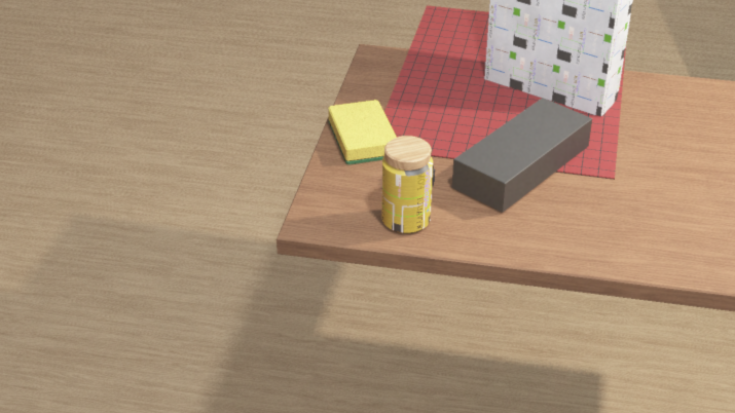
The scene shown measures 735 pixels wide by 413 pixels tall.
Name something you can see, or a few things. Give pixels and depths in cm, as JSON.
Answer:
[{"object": "jar", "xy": [406, 184], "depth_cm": 136.8}, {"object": "sponge", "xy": [360, 130], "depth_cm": 155.9}, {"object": "box", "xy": [521, 154], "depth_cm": 147.3}]

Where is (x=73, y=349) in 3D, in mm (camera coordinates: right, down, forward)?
(-601, 293, 2317)

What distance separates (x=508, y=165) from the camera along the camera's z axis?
57.17 inches

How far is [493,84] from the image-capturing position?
170.7 centimetres

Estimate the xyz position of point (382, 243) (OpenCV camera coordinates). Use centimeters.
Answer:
(1.9, 4.7, 140.4)

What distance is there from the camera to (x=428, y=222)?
4.670 feet

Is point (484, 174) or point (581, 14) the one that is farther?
point (581, 14)

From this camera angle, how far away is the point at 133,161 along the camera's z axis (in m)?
2.86

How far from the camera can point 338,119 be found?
158.2 centimetres

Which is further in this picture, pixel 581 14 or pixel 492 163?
pixel 581 14

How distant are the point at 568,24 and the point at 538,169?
241mm

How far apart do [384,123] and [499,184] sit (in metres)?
0.22

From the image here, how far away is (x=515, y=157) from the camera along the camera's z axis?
146.7 centimetres

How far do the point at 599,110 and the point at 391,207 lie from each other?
409 mm

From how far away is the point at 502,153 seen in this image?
147.5 centimetres

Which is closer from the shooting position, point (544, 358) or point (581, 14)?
point (581, 14)

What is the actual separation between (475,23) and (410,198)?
58.0cm

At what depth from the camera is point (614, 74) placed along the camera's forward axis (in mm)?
1618
